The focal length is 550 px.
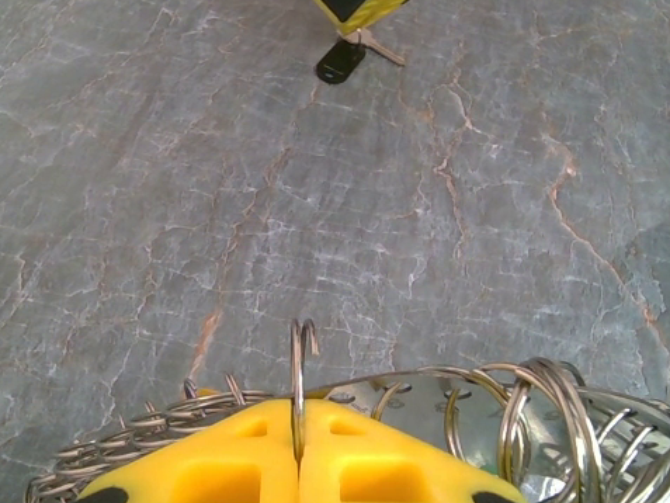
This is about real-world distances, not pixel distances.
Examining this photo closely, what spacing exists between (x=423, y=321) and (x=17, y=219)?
20.3cm

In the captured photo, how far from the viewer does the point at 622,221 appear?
323 mm

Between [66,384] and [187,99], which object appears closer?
[66,384]

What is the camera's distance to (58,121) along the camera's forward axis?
11.73 inches

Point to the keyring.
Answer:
(559, 441)

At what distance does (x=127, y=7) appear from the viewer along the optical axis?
0.364 m

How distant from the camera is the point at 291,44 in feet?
1.207

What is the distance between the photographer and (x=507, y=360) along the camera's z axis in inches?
10.29

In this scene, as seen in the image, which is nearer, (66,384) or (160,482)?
(160,482)

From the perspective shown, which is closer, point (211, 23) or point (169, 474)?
point (169, 474)

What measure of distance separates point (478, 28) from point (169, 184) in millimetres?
266

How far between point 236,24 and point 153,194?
159 mm

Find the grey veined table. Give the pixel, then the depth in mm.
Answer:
(59, 167), 280 mm

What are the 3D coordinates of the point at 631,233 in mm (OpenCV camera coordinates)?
(164, -10, 318)

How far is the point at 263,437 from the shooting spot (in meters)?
0.079

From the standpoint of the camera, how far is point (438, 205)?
307 mm

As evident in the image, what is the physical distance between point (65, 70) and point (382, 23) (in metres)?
0.221

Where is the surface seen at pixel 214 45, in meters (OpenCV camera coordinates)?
(-0.080, -0.137, 0.356)

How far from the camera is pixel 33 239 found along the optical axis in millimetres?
254
